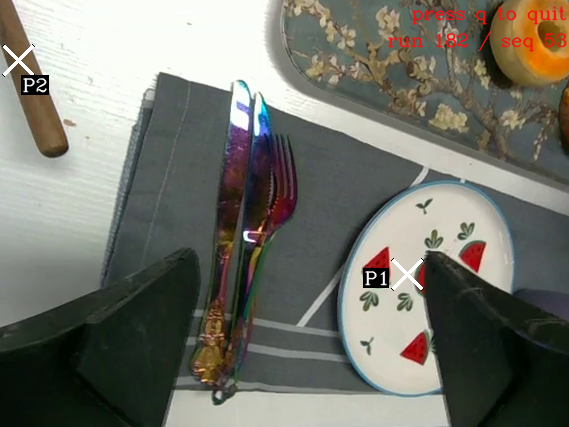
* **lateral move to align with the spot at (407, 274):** 80 millimetres to the right
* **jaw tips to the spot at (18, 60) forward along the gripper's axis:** 114 millimetres
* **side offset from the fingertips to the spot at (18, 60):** 149 millimetres to the left
